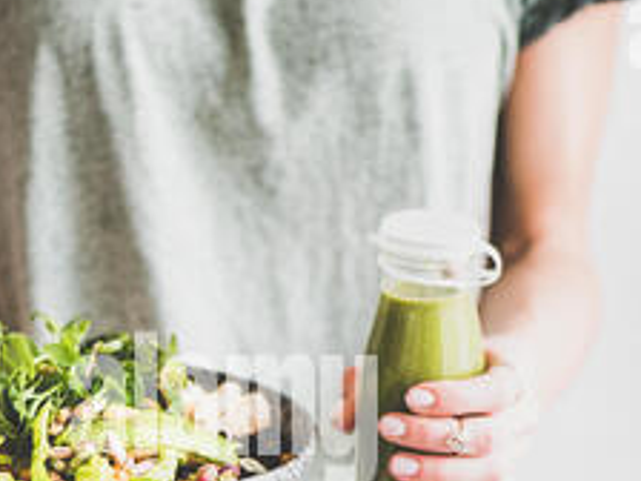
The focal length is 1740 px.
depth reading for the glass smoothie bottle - 83.1 cm
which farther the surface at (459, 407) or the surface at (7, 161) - the surface at (7, 161)
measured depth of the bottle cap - 81.2 cm
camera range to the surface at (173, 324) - 91.5 cm
